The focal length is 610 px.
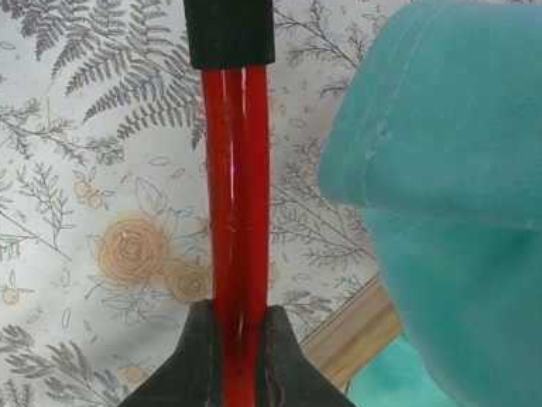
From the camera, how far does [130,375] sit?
375 millimetres

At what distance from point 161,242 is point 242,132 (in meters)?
0.265

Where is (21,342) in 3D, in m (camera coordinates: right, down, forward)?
(-0.151, 0.084, 0.358)

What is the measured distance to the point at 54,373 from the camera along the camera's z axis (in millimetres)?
364

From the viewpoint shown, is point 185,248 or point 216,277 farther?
point 185,248

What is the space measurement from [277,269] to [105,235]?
0.111 m

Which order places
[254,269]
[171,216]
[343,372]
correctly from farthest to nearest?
[171,216] → [343,372] → [254,269]

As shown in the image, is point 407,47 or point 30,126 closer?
point 407,47

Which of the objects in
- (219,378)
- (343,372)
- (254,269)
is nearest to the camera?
(219,378)

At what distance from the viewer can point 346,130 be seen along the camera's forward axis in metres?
0.130

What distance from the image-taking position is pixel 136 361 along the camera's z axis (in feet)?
1.234

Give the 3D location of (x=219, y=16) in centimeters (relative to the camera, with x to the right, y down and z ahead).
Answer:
(-1.0, -3.4, 11.4)

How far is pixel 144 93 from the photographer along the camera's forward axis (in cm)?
37.0

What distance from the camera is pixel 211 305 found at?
133 millimetres

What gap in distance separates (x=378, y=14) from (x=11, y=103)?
0.771 ft

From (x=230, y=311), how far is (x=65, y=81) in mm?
273

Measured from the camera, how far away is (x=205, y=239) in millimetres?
383

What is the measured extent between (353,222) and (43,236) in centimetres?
19.7

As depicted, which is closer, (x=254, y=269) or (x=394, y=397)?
(x=254, y=269)

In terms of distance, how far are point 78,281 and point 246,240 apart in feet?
0.875

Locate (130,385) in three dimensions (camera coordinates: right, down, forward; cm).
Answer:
(-8.9, 11.5, 37.6)

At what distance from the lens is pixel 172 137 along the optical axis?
37.5 centimetres

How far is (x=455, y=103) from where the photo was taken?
120 millimetres
